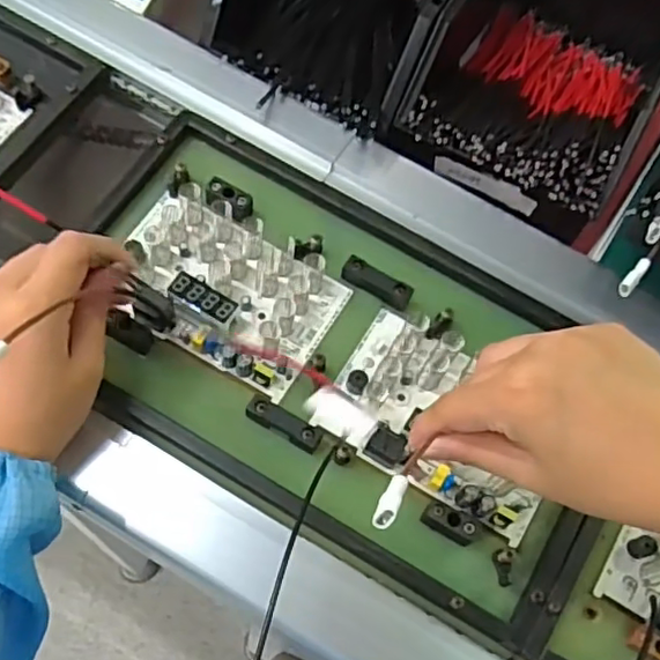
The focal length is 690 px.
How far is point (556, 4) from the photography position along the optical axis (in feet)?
2.143

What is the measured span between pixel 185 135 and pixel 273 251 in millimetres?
107

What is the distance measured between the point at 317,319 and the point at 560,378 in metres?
0.196

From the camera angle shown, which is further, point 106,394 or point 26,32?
point 26,32

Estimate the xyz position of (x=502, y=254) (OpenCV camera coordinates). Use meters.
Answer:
(0.111, -0.043, 0.473)

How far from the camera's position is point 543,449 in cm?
26.7

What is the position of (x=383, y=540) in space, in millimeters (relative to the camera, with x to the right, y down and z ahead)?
(29, 118, 366)

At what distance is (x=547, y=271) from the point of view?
468 millimetres

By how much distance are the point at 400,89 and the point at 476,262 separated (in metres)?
0.138

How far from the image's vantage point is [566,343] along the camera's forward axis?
0.911 feet

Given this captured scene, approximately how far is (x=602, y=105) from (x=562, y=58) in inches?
3.26

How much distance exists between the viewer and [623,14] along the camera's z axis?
2.080 feet

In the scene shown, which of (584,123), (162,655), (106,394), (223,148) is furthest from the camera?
(162,655)

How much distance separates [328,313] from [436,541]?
6.09 inches

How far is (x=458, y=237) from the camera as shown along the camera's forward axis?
0.476m

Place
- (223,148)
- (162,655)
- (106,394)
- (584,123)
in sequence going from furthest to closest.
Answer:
1. (162,655)
2. (584,123)
3. (223,148)
4. (106,394)

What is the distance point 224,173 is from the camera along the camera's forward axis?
0.465 meters

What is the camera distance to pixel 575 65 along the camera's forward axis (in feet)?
2.066

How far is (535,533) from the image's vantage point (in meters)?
0.382

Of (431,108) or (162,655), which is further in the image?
(162,655)

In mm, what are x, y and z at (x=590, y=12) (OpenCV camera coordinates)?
(214, -254, 645)

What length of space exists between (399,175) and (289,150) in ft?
0.246
